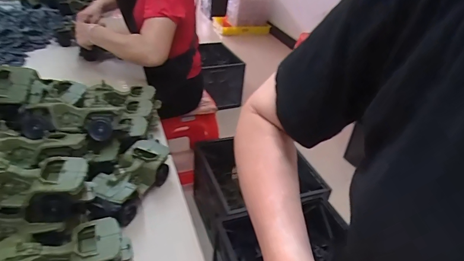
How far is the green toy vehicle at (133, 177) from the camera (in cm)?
63.4
